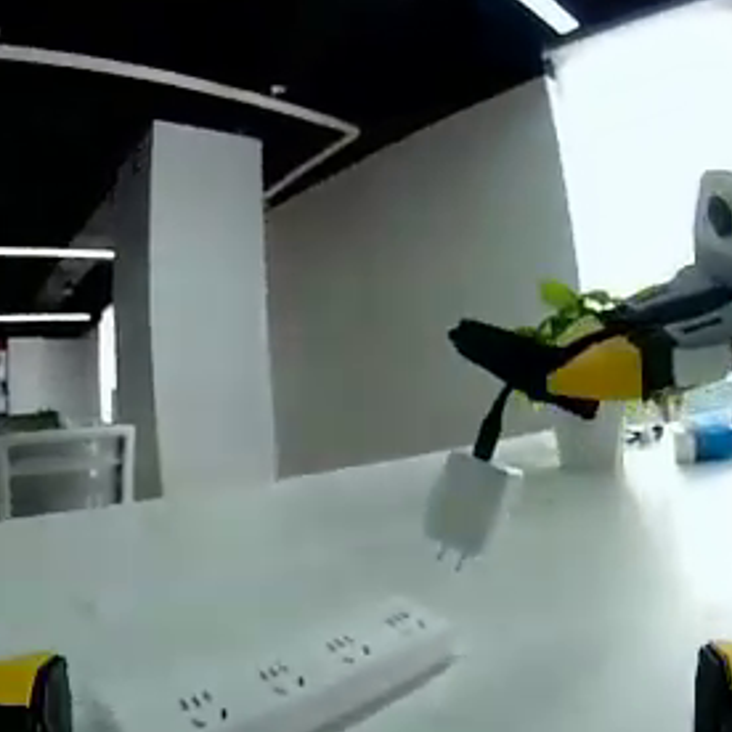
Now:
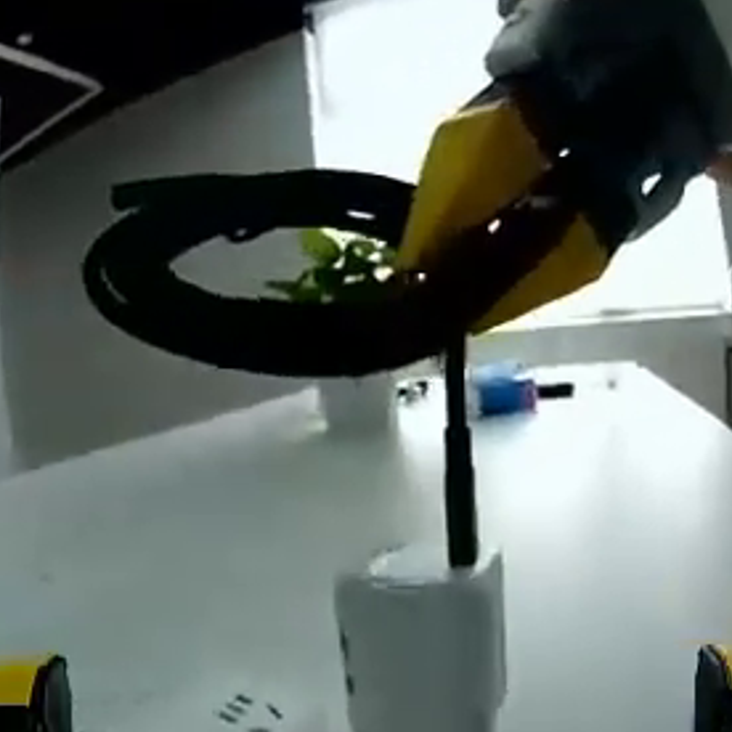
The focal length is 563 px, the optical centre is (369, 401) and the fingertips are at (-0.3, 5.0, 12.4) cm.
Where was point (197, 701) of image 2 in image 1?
[372, 611]
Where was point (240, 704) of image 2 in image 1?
[401, 616]
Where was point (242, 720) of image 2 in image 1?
[399, 625]
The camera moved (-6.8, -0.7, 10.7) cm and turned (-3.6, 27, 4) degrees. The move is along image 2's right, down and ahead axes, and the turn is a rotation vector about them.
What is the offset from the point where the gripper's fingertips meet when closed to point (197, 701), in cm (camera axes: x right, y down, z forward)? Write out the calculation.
Same point in image 1: (372, 611)
Lens distortion: too large to triangulate
Depth ≈ 18.7 cm
Right of the camera ≈ -6.6 cm
Down from the camera ≈ 11.5 cm
From the fingertips = (right, down, depth) - fingertips = (-6.6, 11.5, 18.7) - (-0.3, 5.0, 12.4) = (-6.3, 6.5, 6.3) cm
Between the fingers? no
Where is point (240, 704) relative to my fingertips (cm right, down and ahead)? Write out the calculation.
Same point in image 1: (401, 616)
Lens distortion: too large to triangulate
Depth ≈ 18.8 cm
Right of the camera ≈ -4.9 cm
Down from the camera ≈ 11.5 cm
From the fingertips = (right, down, depth) - fingertips = (-4.9, 11.5, 18.8) - (-0.3, 5.0, 12.4) = (-4.6, 6.5, 6.4) cm
Between the fingers? no
